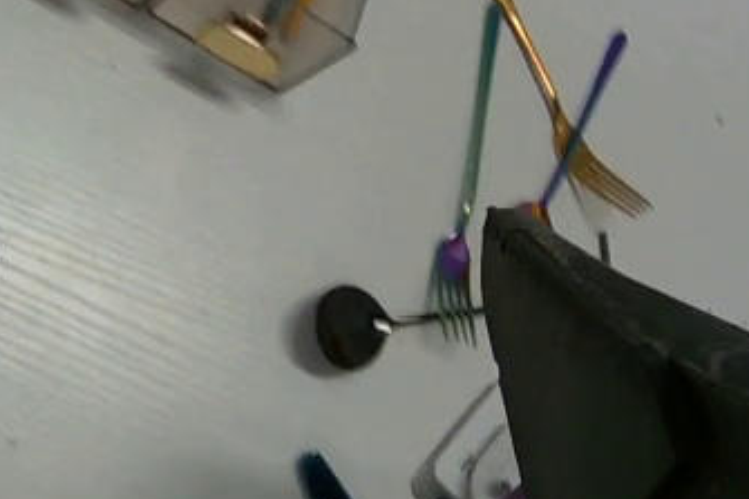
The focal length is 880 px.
Input: For the next grasp on the fork at (586, 168), shift left or shift right?
Output: right
Input: can u tell if the black spoon at (354, 325) is left or right of gripper
Output: right
Input: How far ahead of your fingertips is the fork at (586, 168), counting only the way the gripper faces? Answer in centimetres.
Output: 23.2 cm
Input: Distance of the black spoon at (354, 325) from the lens? Answer in centimetres.
Output: 39.3 cm
